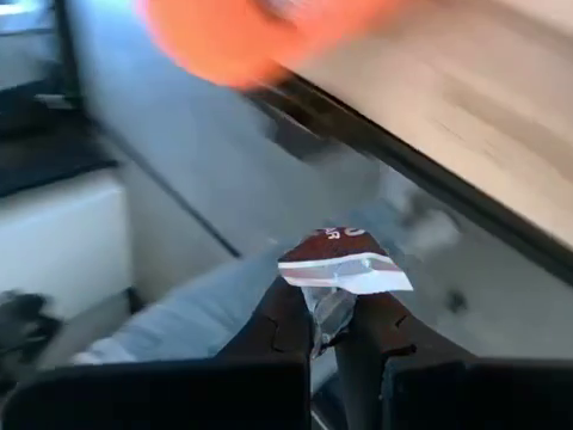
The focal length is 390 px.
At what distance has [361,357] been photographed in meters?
0.07

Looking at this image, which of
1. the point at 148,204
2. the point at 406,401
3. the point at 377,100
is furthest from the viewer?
the point at 148,204

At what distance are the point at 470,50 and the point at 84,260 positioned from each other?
347.7 cm

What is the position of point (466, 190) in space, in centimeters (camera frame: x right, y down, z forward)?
(11.7, -1.6, 25.0)

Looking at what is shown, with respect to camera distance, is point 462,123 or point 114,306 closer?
point 462,123

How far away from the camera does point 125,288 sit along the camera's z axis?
369.2cm

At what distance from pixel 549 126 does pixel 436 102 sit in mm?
64

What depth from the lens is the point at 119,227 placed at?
327.5 centimetres

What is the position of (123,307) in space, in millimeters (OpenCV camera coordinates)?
(-1578, 896, 3767)

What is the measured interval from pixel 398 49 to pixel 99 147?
10.433 ft

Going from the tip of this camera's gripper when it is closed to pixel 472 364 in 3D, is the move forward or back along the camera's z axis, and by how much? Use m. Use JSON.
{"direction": "back", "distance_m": 0.073}

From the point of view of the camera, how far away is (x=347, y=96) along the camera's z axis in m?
0.28

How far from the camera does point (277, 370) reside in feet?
0.12

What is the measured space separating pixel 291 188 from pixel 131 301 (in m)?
2.90

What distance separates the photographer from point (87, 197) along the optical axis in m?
2.93

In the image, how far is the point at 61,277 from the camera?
3.09 metres

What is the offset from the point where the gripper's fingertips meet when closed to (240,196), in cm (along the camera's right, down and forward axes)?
(-23.2, -10.8, 176.7)

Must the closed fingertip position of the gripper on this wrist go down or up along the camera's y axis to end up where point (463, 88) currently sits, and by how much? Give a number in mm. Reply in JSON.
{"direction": "up", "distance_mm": 93}

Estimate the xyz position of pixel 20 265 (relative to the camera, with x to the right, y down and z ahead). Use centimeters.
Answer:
(-190.7, 36.4, 278.7)

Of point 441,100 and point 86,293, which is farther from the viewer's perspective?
point 86,293

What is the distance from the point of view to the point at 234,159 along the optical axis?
5.891ft

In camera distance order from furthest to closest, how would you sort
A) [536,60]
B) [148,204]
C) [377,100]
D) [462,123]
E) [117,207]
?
1. [117,207]
2. [148,204]
3. [377,100]
4. [462,123]
5. [536,60]

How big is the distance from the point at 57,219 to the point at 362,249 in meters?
3.20

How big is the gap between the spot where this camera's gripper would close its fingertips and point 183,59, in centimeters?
15.5

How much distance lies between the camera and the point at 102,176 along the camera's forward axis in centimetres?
309.0

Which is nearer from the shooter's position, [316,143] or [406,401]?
[406,401]

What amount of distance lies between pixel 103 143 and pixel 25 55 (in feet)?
2.71
